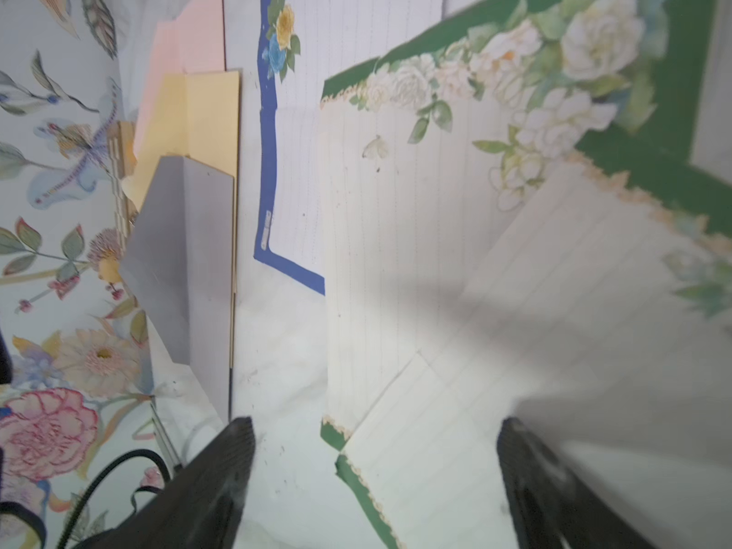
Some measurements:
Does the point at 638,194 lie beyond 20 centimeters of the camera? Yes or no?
No
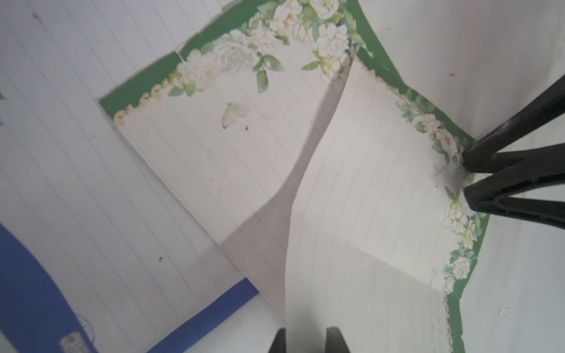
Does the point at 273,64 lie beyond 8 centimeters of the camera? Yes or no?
Yes
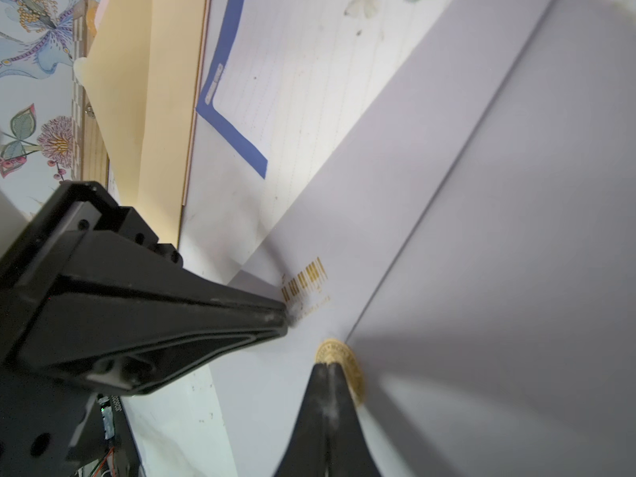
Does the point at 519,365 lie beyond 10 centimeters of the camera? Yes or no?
No
